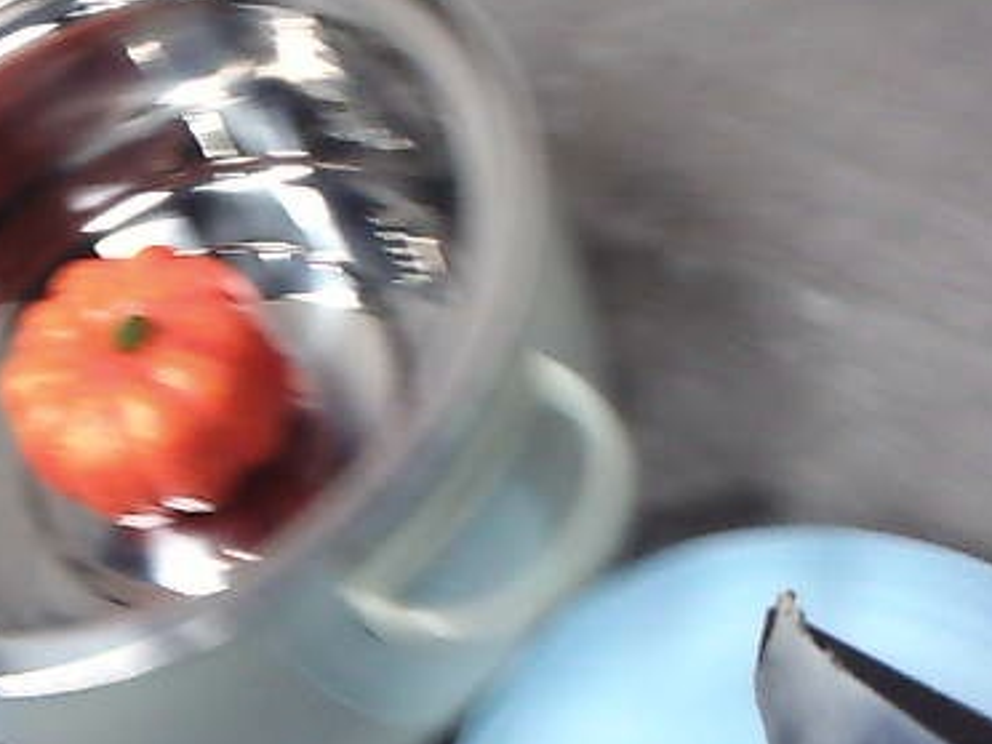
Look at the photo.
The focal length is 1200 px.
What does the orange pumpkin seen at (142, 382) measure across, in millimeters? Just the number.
79

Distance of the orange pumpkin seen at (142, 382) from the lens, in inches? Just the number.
12.6

